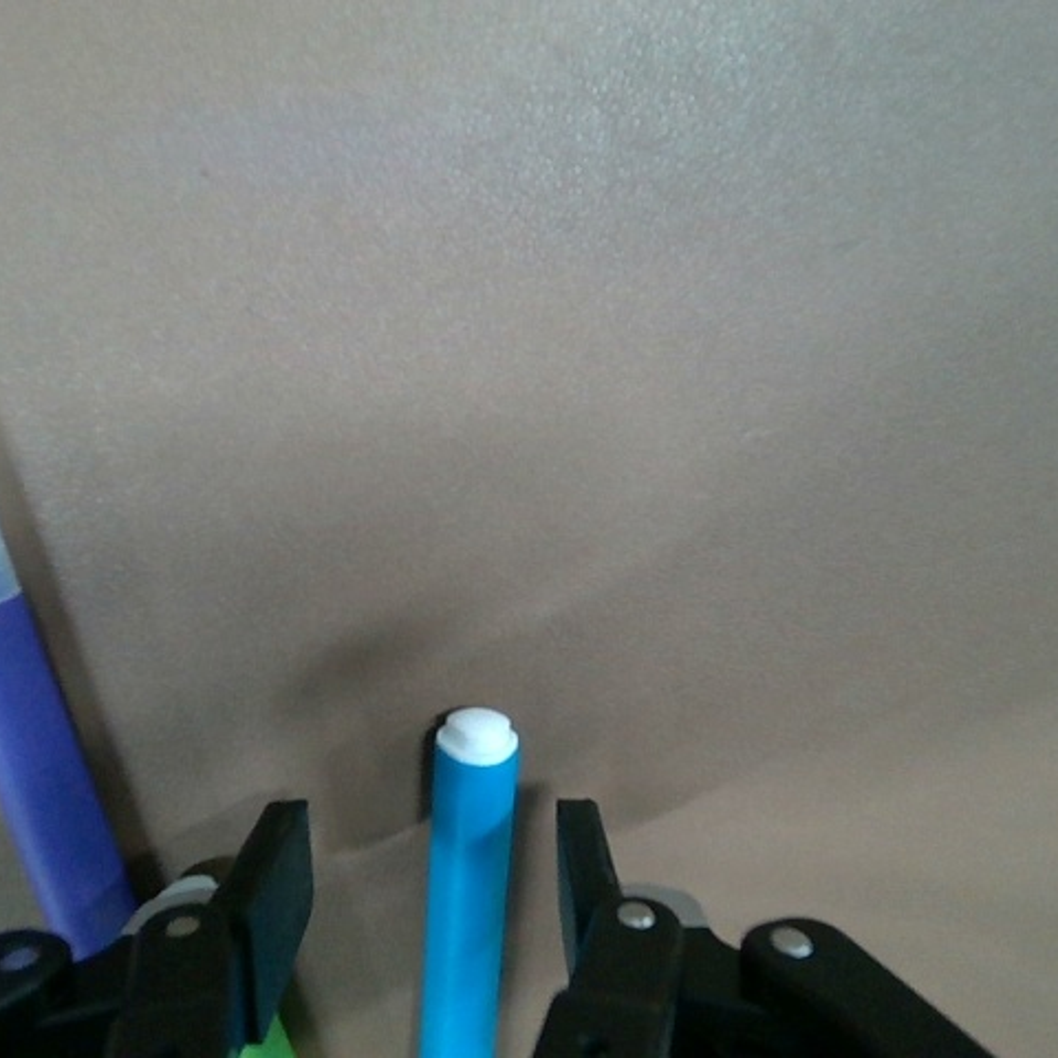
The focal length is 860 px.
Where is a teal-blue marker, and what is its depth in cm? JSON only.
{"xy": [470, 880], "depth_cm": 15.9}
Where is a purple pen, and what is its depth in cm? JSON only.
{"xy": [1, 684], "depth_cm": 14.4}
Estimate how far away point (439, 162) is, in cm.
14.2
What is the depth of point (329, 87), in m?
0.138
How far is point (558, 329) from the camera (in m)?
0.150
